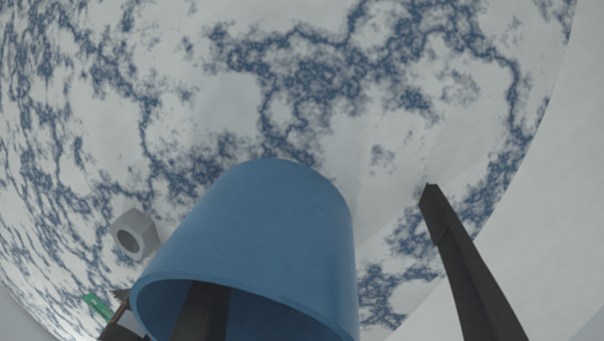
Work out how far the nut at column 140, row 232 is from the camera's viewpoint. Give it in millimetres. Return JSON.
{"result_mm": 148}
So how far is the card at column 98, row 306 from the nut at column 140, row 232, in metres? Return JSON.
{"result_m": 0.234}
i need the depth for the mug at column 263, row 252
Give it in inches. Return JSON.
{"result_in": 2.8}
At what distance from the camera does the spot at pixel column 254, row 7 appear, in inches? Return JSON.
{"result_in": 4.1}
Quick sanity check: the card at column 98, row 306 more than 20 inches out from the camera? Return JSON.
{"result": false}
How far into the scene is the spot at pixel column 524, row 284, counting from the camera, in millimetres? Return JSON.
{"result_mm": 1368}
